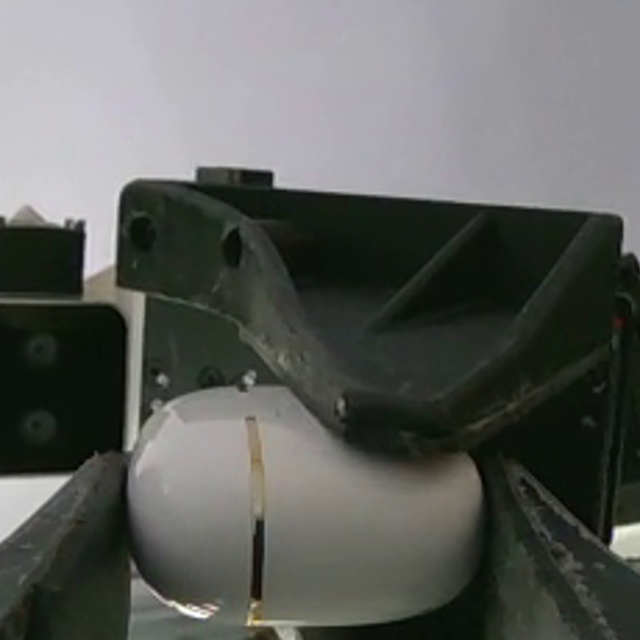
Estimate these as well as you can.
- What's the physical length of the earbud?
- 4.1 cm or so.
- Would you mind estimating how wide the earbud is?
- I'd say 2.5 cm.
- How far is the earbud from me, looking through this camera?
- Close to 12.2 cm.
